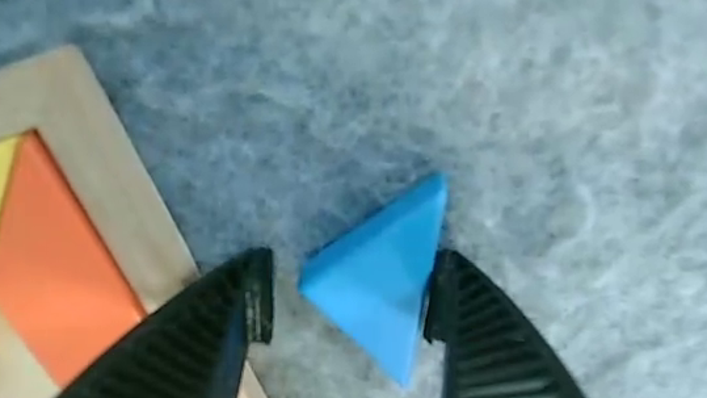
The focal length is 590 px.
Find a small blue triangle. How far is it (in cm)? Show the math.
Pixel: (379, 263)
Opposite edges: (308, 257), (427, 281)
Size in the image = √((427 − 308)² + (281 − 257)²) = 121 px
Actual size ≈ 2.4 cm
Distance = focal length × actual size ÷ size in the image = 590 × 2.4 ÷ 121 = 11.7 cm
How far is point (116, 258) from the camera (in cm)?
10.9
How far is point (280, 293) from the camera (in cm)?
12.2
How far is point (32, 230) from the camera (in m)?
0.105
